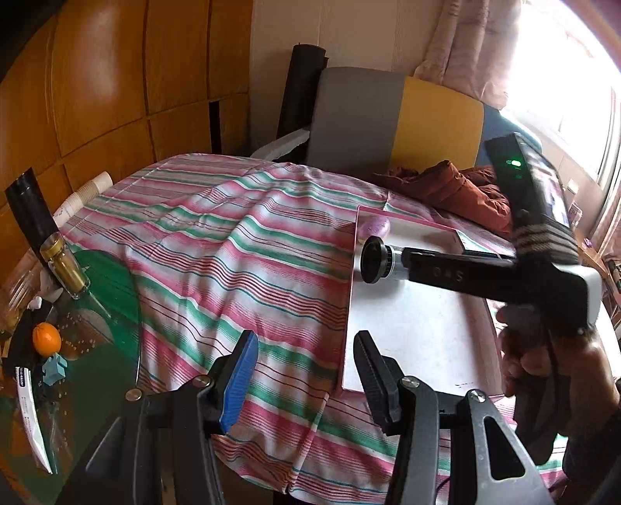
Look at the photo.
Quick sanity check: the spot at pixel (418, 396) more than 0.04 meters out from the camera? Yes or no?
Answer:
yes
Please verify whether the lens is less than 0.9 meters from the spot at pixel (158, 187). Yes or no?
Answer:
yes
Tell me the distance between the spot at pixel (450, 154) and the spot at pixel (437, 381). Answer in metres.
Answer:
0.977 meters
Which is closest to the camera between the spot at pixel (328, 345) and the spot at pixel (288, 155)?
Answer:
the spot at pixel (328, 345)
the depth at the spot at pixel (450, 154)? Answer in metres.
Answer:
0.793 meters
